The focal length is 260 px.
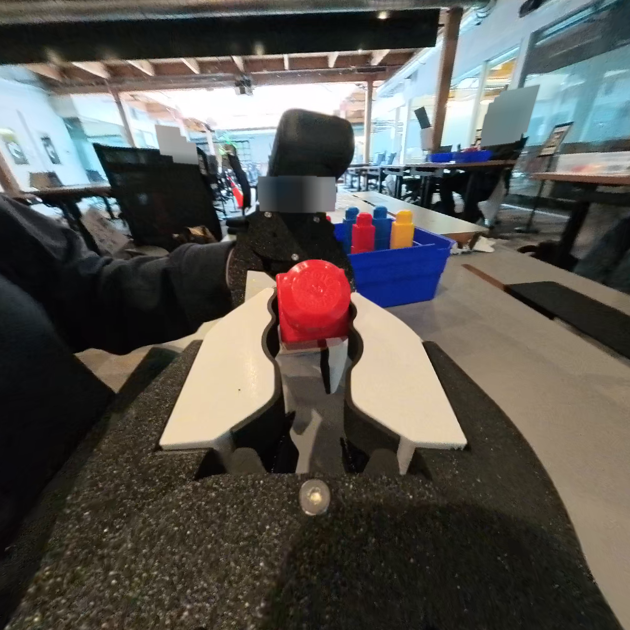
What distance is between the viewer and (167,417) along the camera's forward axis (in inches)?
2.62

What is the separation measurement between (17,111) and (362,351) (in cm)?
753.9

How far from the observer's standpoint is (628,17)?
299.8 centimetres

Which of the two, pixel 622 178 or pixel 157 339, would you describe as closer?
pixel 157 339

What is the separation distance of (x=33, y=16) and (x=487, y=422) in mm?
6106

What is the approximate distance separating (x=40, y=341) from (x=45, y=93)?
25.819 ft

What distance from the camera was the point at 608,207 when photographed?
1.876 m

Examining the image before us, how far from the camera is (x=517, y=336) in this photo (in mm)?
355

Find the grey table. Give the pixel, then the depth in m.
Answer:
(477, 341), 0.351 m

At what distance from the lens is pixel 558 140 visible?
109.85 inches

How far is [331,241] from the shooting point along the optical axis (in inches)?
8.68

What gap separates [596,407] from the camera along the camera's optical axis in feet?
0.829

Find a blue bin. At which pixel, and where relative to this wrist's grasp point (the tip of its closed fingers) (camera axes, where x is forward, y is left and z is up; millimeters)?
(399, 272), offset (263, -129, 55)

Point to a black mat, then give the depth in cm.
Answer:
(572, 306), 41.4 cm

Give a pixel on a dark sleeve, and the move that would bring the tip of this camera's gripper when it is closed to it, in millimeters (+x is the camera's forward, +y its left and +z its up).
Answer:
(136, 289), offset (155, 201, 18)

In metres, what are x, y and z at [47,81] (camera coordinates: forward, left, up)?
(4.932, 4.999, 4.362)

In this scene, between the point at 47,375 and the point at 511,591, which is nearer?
the point at 511,591

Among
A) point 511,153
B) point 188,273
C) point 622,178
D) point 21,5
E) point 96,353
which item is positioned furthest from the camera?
point 21,5

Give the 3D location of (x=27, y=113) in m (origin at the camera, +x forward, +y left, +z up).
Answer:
(4.614, 5.015, 3.525)

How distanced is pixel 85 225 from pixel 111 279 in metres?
3.498

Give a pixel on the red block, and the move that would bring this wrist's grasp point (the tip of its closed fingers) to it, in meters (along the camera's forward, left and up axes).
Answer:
(315, 293), offset (-0.045, 0.000, -0.002)

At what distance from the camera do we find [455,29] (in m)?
3.897
